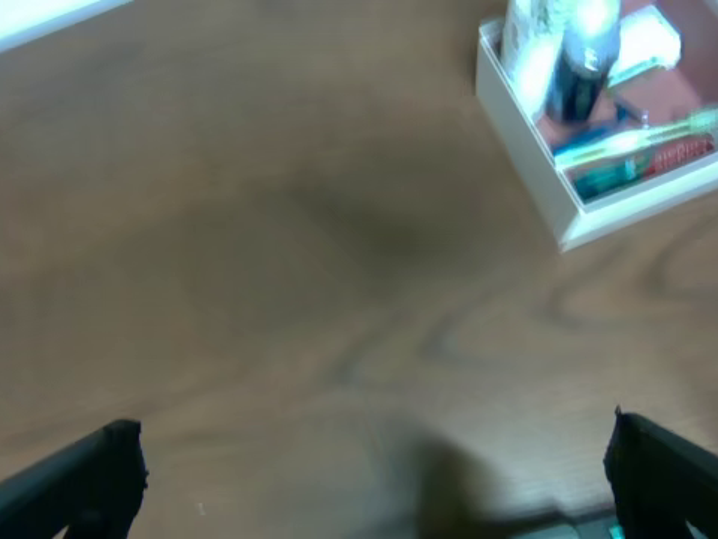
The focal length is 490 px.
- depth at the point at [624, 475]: 9 centimeters
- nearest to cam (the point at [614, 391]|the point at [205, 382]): the point at [614, 391]
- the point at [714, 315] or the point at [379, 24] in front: the point at [714, 315]
